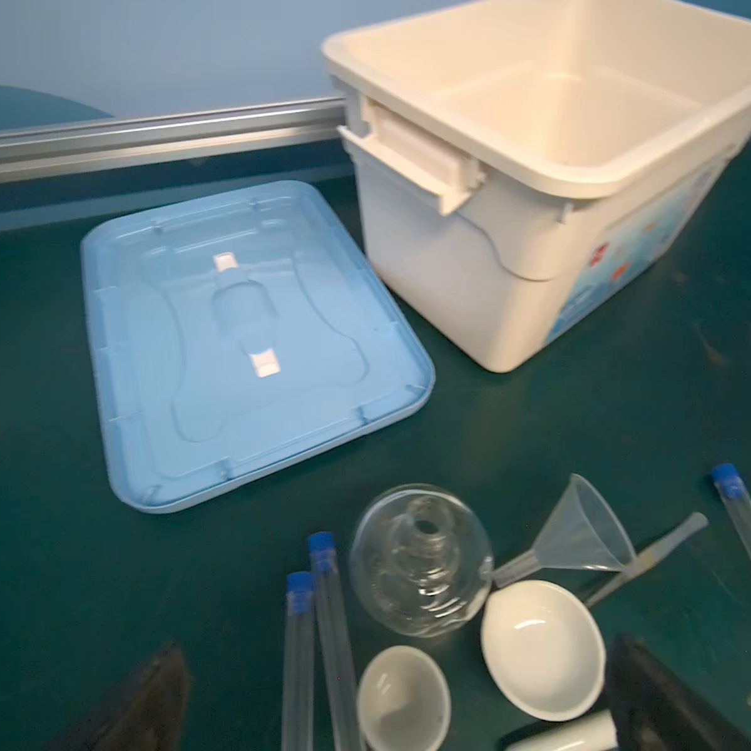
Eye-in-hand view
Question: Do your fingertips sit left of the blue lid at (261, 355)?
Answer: No

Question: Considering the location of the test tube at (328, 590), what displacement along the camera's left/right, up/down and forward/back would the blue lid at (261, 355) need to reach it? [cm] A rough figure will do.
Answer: Right 7 cm, down 14 cm and back 9 cm

